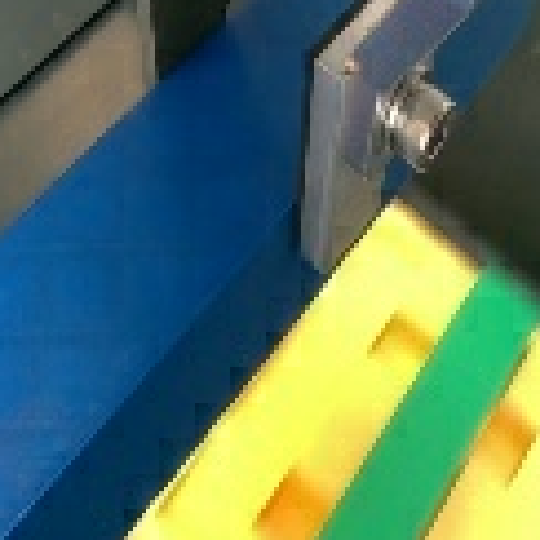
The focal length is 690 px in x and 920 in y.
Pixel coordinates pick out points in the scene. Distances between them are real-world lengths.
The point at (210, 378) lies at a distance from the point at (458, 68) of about 8.7 cm.
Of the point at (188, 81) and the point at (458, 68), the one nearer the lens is the point at (188, 81).
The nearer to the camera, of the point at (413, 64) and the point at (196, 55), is the point at (413, 64).
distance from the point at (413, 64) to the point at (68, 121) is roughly 47.5 cm
